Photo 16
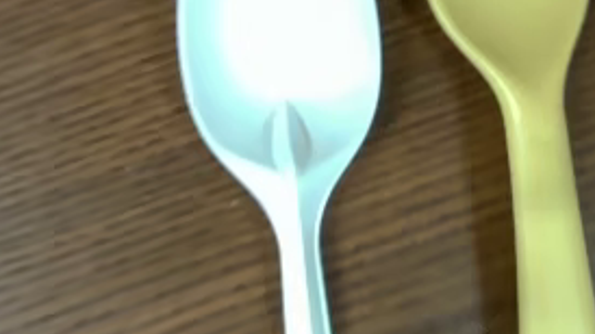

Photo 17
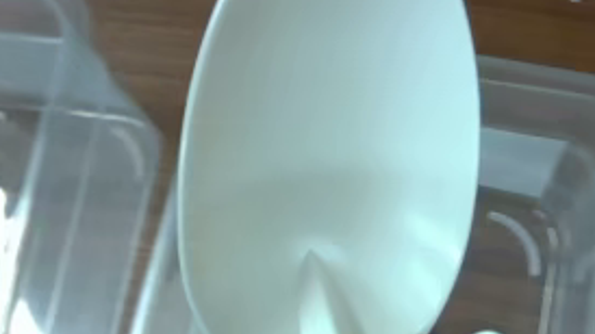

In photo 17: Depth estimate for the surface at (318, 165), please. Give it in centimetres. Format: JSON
{"result_cm": 12.8}
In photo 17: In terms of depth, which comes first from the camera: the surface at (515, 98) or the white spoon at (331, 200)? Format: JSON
{"result": "white spoon at (331, 200)"}
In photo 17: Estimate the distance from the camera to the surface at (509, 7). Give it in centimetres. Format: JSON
{"result_cm": 31.6}
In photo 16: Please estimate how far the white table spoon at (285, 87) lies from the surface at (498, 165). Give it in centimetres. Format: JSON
{"result_cm": 5.0}
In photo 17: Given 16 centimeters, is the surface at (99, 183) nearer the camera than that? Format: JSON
{"result": false}
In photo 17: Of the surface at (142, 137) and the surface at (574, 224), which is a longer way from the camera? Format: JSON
{"result": "surface at (142, 137)"}
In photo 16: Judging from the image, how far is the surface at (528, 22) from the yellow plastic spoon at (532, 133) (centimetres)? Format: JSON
{"result_cm": 2.1}
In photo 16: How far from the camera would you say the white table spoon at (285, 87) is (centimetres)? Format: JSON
{"result_cm": 13.5}
